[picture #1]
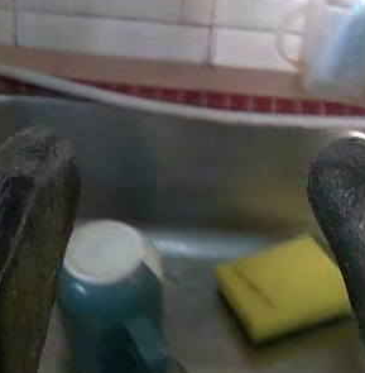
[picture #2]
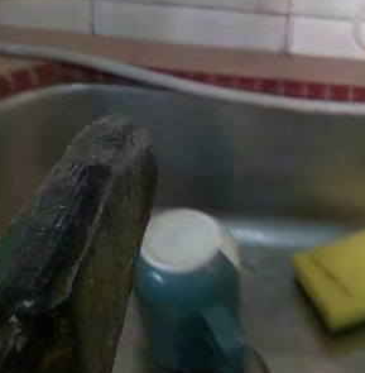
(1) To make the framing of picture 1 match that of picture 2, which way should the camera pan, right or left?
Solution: left
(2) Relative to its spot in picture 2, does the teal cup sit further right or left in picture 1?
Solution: left
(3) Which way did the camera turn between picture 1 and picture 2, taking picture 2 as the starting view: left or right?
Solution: right
